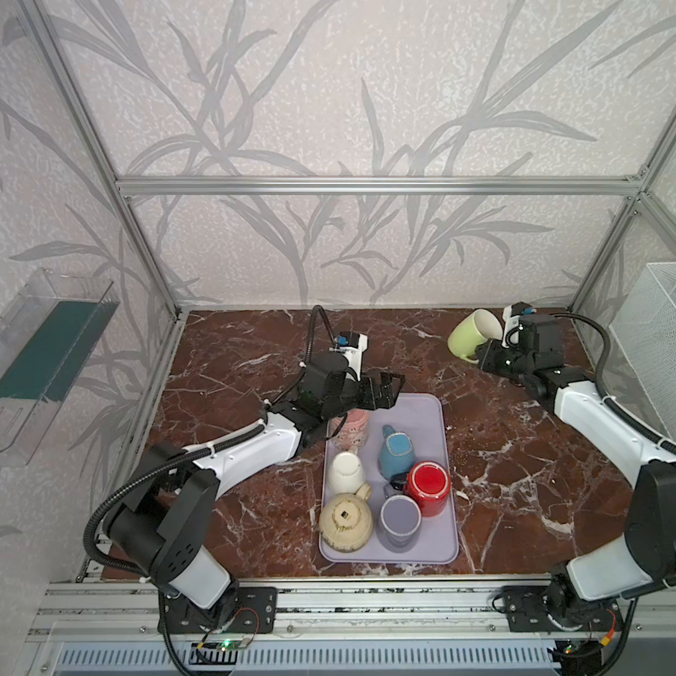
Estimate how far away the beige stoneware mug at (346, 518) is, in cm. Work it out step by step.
Opposite edges: (319, 518), (373, 518)
True span ≈ 10.0 cm
Apparent span = 373 - 319 = 54 px
Focal length ≈ 420 px
Depth = focal length * true span / apparent span = 420 * 10.0 / 54 = 77.8 cm
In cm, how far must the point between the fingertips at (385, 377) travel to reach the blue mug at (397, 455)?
15.7
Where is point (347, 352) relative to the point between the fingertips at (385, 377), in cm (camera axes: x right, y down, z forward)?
-7.5, -5.2, -8.4
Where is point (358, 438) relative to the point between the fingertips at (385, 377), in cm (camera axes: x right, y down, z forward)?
-5.4, 13.6, 4.7
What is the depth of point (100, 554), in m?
0.451
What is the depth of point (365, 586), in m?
0.795
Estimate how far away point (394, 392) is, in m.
0.798
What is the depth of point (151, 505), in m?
0.476
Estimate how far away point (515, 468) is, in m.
0.929
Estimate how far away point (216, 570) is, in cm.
61.6
